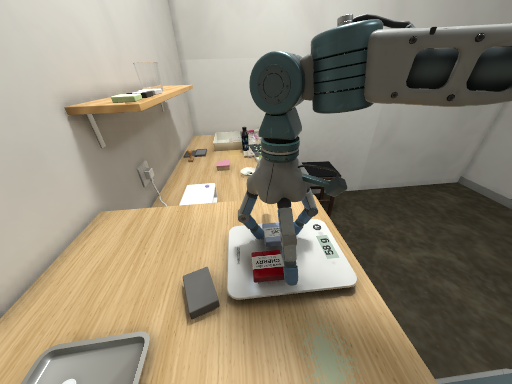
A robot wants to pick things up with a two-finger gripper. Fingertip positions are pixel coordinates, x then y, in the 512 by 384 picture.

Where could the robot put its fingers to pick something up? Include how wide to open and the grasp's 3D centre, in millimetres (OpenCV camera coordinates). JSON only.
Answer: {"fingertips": [[180, 301], [220, 284]], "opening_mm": 67, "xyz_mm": [-92, 169, 331]}

